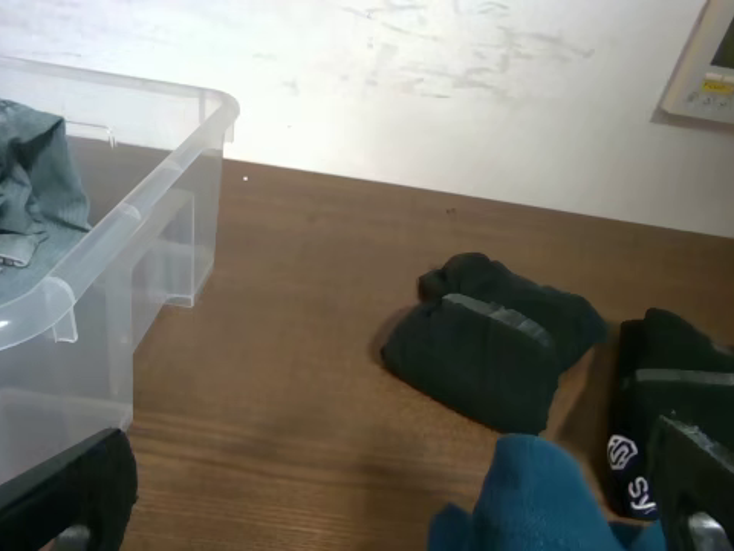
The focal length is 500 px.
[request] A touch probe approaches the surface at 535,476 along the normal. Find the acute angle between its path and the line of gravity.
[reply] 14°
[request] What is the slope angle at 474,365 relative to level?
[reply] 17°
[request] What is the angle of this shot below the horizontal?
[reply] 33°
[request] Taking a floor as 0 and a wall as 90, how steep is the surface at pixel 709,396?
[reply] 20°
